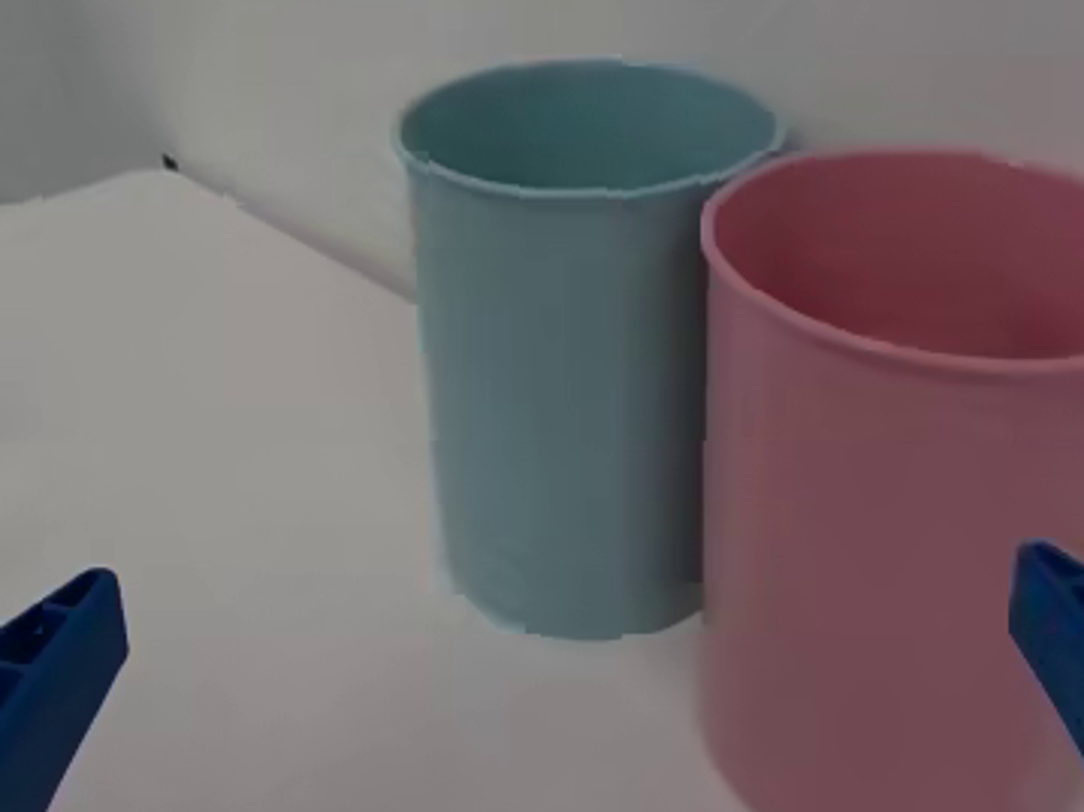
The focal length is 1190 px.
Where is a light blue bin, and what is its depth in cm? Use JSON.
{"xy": [560, 279], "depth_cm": 44.9}
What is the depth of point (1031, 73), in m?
0.455
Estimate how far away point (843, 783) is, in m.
0.416
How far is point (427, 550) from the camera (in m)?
0.588
